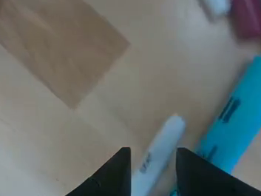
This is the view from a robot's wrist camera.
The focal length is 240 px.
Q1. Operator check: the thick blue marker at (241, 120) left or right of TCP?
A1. right

